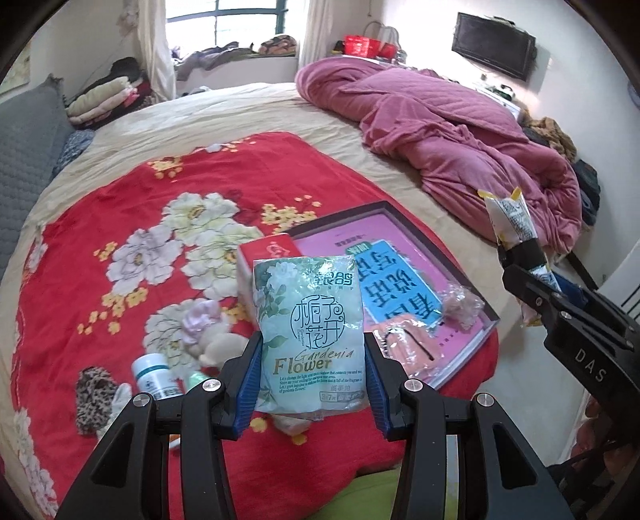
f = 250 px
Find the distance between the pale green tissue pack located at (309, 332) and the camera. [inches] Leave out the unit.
4.2
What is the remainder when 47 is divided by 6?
5
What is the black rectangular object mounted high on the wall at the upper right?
It is a flat-screen television.
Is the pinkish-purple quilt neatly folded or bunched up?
Bunched up
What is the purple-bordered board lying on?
It is lying on the red floral blanket on the bed.
